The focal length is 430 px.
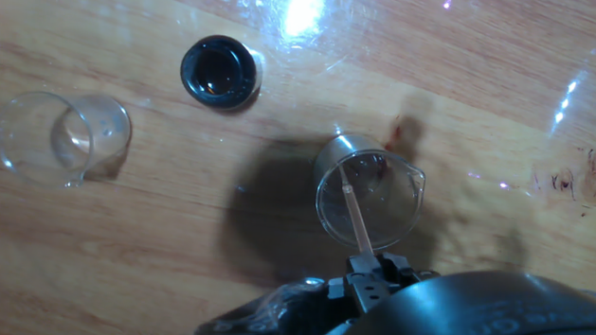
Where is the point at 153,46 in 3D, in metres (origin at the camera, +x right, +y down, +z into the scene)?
(-0.130, -0.109, 0.391)

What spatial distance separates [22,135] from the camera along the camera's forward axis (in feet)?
1.318

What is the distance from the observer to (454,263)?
17.53 inches

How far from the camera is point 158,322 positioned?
0.453 m

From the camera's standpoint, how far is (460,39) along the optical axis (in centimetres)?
39.4

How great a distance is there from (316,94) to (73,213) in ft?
0.866

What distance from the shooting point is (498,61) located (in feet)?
1.311

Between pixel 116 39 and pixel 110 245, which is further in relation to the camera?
pixel 110 245

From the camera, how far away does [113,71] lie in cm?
39.5

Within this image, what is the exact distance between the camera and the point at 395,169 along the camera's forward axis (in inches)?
16.46

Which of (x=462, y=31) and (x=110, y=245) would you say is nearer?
(x=462, y=31)

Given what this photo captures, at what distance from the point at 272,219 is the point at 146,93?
169 millimetres

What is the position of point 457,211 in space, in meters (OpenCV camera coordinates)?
(0.161, 0.045, 0.433)

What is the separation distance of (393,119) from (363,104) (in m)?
0.033

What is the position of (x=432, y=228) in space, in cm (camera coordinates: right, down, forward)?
(13.7, 6.2, 43.6)

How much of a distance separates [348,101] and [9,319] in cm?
41.3

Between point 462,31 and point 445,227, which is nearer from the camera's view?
point 462,31

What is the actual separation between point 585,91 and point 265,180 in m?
0.317

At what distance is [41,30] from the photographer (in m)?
0.385

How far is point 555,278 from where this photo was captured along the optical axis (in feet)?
1.480

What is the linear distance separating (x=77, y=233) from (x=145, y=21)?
0.216 metres
